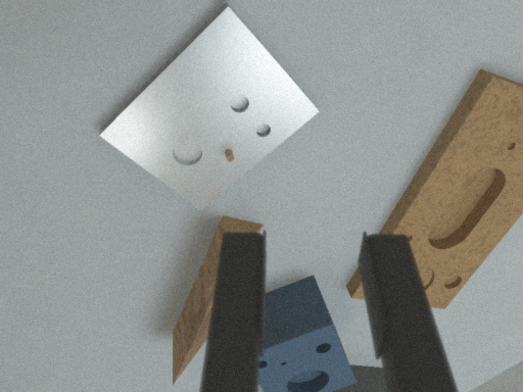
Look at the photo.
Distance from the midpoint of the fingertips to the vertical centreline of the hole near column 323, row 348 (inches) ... 8.6 inches
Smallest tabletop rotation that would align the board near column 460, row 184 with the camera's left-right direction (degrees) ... 70°
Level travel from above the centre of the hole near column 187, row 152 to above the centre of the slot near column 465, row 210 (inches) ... 8.5 inches
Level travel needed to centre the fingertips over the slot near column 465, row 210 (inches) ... 8.2 inches
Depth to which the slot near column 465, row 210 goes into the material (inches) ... 0.5 inches
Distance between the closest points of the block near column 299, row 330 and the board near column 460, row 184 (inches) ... 0.9 inches
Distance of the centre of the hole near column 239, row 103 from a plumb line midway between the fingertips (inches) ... 0.9 inches
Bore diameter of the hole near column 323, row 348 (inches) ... 0.5 inches
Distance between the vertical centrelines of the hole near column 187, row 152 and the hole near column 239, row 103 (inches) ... 1.8 inches
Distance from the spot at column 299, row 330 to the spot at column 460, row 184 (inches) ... 6.3 inches
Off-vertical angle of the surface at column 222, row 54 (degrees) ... 90°
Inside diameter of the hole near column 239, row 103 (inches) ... 0.4 inches
